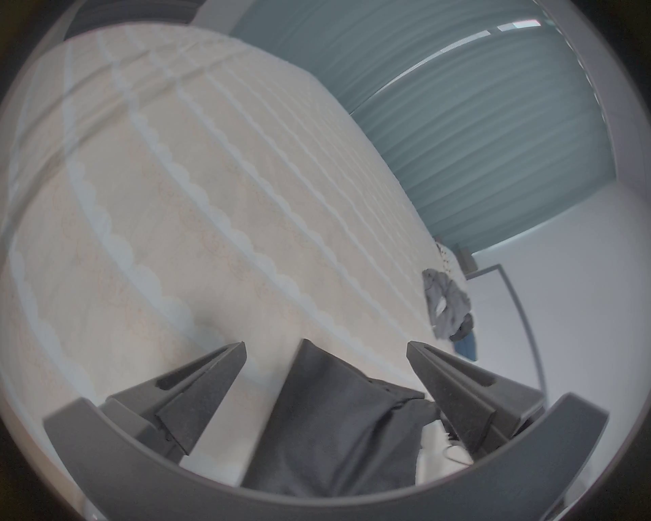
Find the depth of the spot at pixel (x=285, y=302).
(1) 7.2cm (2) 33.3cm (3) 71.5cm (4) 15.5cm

(4)

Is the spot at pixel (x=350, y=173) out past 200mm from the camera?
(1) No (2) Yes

(2)

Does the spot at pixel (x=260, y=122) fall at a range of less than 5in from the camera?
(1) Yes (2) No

(2)

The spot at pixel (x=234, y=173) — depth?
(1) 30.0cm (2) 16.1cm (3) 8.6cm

(2)

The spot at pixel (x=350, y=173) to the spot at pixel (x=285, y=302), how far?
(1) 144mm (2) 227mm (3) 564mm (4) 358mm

(4)

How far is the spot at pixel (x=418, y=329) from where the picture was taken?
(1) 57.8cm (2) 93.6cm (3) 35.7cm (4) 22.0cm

(3)

